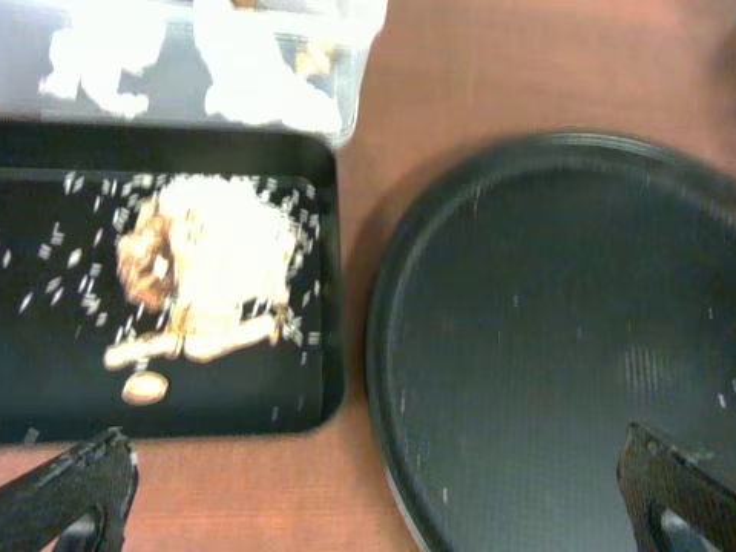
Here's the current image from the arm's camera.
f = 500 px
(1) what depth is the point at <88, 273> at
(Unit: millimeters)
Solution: Looks like 295 millimeters.
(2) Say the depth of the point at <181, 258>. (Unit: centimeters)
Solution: About 28.9 centimeters from the camera.
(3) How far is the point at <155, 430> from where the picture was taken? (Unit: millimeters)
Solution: 263 millimeters or so.
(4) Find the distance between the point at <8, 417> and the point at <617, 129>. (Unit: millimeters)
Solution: The distance is about 473 millimeters.
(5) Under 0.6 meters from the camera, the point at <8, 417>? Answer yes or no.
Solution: Yes
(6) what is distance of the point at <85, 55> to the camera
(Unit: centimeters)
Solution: The point at <85, 55> sits about 30.0 centimeters away.
